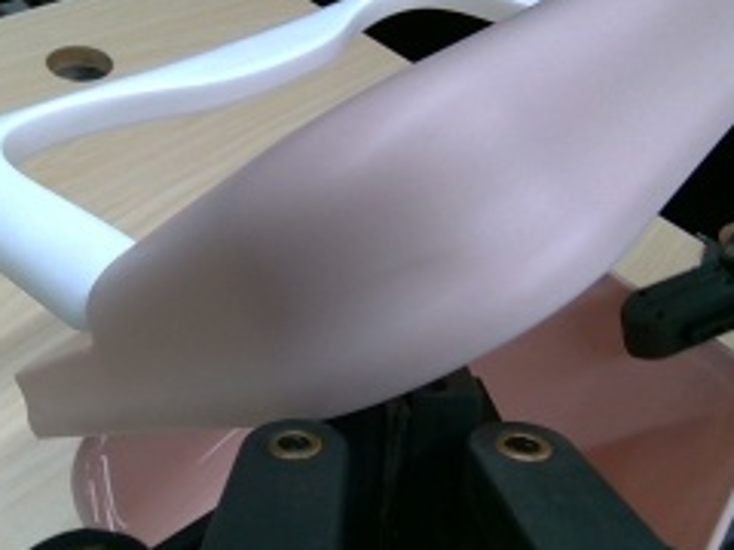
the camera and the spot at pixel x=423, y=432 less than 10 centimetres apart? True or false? True
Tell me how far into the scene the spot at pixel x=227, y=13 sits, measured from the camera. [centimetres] 60.6 centimetres
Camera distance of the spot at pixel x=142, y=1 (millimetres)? 585 millimetres
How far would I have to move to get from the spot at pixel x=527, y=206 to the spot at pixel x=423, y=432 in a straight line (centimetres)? 3.0 centimetres
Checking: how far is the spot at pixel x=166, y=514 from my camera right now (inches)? 11.1 inches
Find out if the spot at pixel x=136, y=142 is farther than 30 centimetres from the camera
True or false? True
